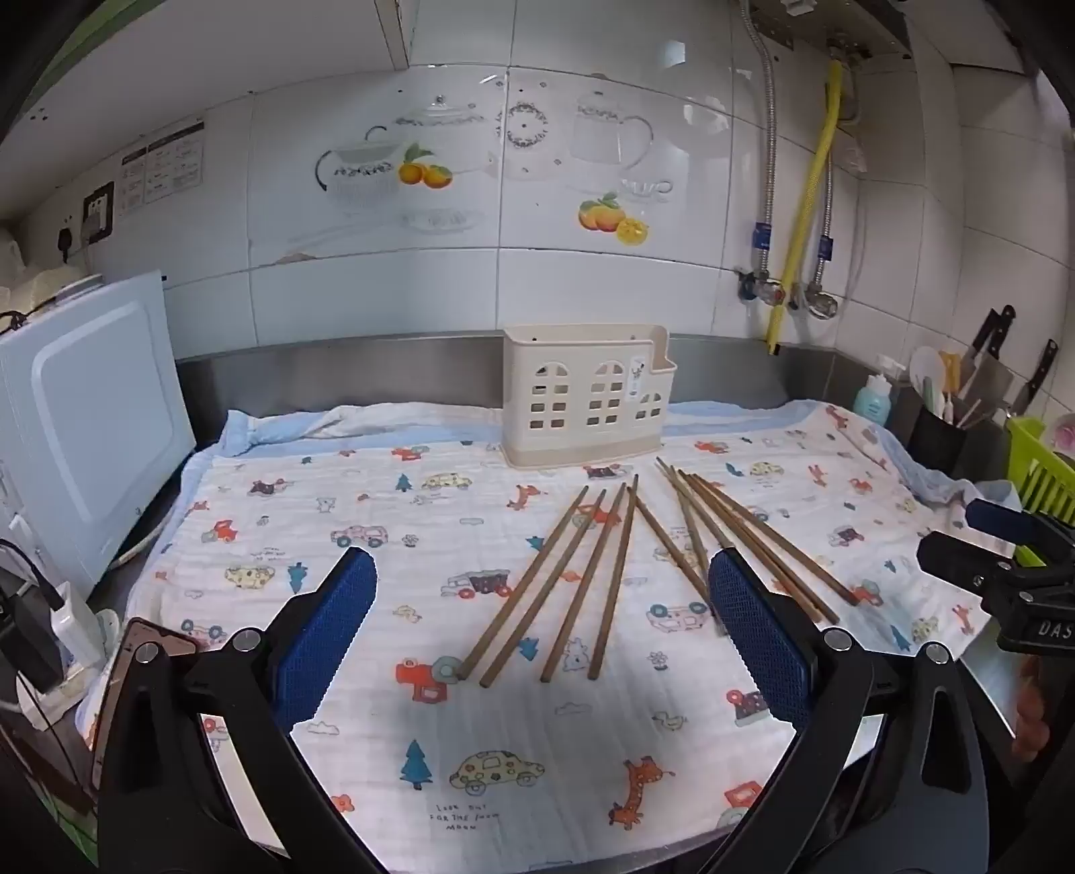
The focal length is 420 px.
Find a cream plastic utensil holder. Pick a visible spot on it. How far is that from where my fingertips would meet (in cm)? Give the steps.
Where the fingertips would meet: pixel (541, 542), depth ~ 13.1 cm
Cream plastic utensil holder: pixel (588, 392), depth ~ 42.2 cm
Ahead = object depth - fingertip depth = 42.2 - 13.1 = 29.1 cm
Right of the fingertips ~ 4.7 cm
Down from the fingertips ~ -7.8 cm
Distance = sqrt(ahead**2 + right**2 + down**2) = sqrt(29.1**2 + 4.7**2 + (-7.8)**2) = 30.5 cm
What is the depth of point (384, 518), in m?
0.36
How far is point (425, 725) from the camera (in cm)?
19.3
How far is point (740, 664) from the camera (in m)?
0.24
